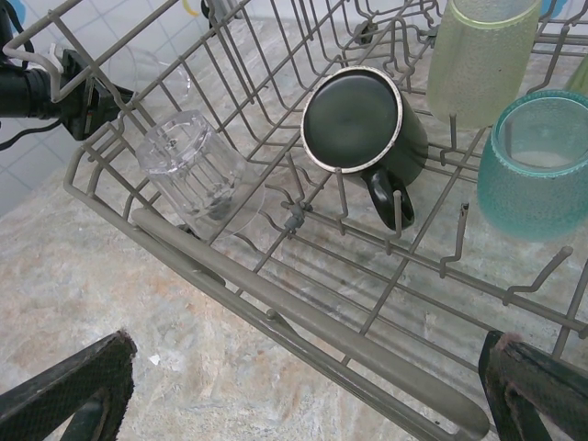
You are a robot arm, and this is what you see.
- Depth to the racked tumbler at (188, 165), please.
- approximately 10.8 in
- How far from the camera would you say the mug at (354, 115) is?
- approximately 10.4 in
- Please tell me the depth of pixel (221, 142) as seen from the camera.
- approximately 11.7 in
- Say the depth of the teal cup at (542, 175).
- approximately 7.7 in
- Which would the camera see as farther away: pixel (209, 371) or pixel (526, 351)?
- pixel (209, 371)
